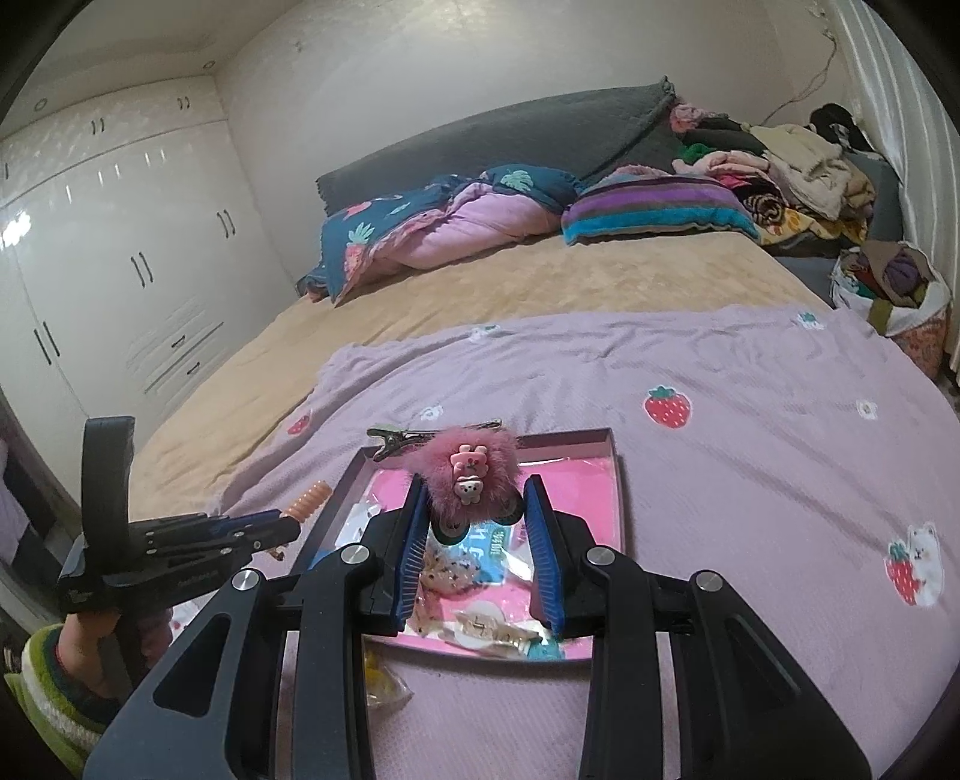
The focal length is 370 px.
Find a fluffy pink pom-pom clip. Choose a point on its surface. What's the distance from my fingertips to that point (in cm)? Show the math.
Where the fingertips would meet: at (479, 495), depth ≈ 12.9 cm
Fluffy pink pom-pom clip: at (468, 470), depth ≈ 11.4 cm
Ahead = object depth − fingertip depth = 11.4 − 12.9 = -1.5 cm
Right of the fingertips ≈ -0.4 cm
Down from the fingertips ≈ -1.3 cm
Total distance = √(ahead² + right² + down²) = √((-1.5)² + (-0.4)² + (-1.3)²) = 2.0 cm
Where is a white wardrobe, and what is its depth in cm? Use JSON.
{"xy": [181, 248], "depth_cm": 170.5}
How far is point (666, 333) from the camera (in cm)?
50.9
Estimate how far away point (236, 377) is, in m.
1.05
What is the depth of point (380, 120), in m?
1.77
